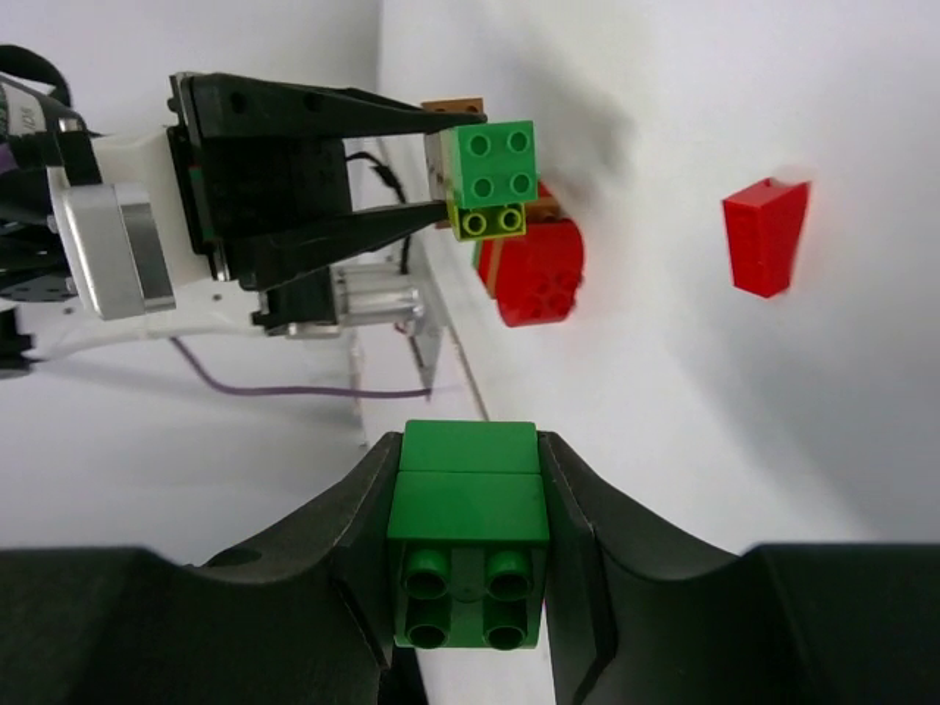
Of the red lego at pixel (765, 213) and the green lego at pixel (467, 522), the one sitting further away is the red lego.
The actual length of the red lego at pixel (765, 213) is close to 0.04 m.
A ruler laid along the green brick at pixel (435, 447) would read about 0.03 m.
